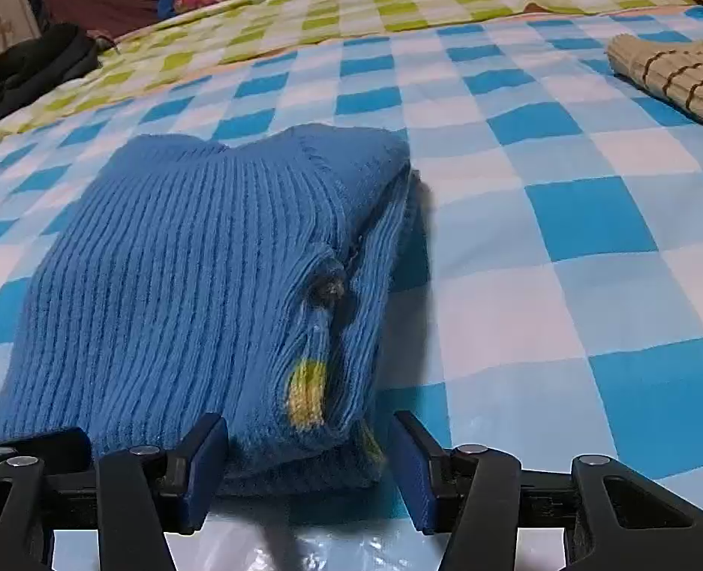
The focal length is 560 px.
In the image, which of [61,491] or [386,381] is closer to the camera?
[61,491]

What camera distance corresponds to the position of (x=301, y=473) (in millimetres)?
163

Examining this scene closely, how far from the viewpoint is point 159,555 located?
61mm

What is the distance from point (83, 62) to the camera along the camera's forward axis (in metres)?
0.973

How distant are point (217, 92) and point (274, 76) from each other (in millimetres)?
65

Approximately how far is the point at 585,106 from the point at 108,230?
31.4cm

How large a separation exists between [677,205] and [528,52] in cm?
30.3

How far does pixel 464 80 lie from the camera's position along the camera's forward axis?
45.0 centimetres

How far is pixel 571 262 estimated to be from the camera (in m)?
0.238

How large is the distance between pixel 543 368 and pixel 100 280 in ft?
0.586

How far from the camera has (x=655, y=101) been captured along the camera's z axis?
34.4 centimetres

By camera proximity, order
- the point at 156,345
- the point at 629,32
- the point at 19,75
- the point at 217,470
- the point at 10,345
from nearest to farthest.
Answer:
the point at 217,470
the point at 156,345
the point at 10,345
the point at 629,32
the point at 19,75

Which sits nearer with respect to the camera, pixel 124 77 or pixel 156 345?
pixel 156 345

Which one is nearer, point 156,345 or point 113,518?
point 113,518

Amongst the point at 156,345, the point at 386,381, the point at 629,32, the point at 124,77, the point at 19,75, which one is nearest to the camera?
the point at 156,345

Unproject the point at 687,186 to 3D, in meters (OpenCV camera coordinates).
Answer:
(0.182, -0.053, 0.261)

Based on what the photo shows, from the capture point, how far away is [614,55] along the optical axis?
37.9cm

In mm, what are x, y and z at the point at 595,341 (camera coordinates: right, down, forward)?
(95, 21, 202)

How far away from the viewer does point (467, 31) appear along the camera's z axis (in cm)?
59.6

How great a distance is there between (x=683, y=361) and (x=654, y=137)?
17.8 cm

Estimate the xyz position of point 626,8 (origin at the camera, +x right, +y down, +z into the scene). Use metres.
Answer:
(0.368, -0.362, 0.611)

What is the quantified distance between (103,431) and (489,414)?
132 mm

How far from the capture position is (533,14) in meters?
0.622
